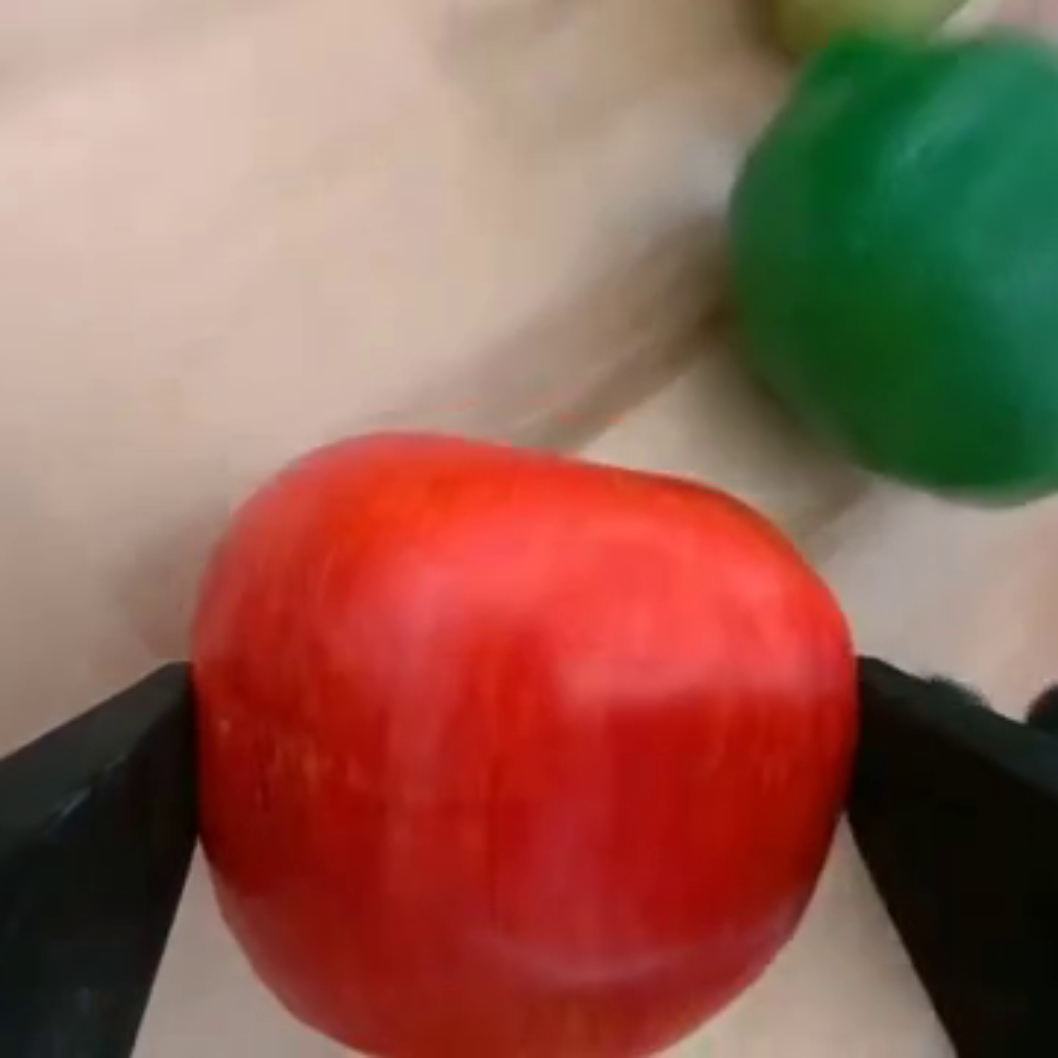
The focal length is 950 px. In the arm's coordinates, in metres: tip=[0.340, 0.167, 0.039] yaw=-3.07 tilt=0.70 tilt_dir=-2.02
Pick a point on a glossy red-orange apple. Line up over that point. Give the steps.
Glossy red-orange apple: pixel (524, 747)
Where the gripper would land: (513, 696)
Error right in the image ~ -0.013 m
Error up in the image ~ -0.006 m
Image right, in the arm's axes = (cos(yaw), sin(yaw)) = (cos(-3.07), sin(-3.07)) = (-0.997, -0.072)
Image up, in the arm's axes = (-sin(yaw), cos(yaw)) = (0.072, -0.997)
Move = error right * image right + error up * image up = -0.013 * (-0.997, -0.072) + (-0.006) * (0.072, -0.997) = (0.013, 0.007) m
New position = tip + move = (0.340, 0.167) + (0.013, 0.007) = (0.353, 0.174) m
Distance to move = sqrt(0.013**2 + 0.007**2) = 0.015 m
Lined up before the move (within 0.02 m)? 0.015 < 0.02, so yes
